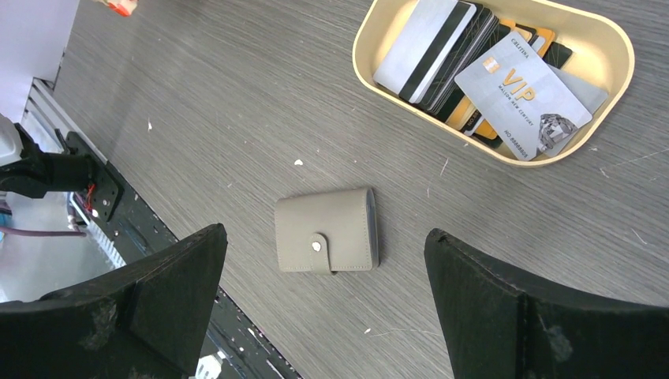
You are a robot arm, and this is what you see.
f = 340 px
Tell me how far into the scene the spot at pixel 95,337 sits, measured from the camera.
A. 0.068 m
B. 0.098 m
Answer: A. 0.068 m
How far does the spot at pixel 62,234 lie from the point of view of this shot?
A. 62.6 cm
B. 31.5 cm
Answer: A. 62.6 cm
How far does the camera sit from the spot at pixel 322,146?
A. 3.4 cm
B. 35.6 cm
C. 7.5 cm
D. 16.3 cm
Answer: B. 35.6 cm
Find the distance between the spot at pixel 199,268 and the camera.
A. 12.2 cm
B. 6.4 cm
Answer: A. 12.2 cm
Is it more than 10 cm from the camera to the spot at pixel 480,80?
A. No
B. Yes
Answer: B. Yes
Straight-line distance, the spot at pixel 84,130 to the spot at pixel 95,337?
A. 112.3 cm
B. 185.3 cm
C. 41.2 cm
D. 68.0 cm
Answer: D. 68.0 cm
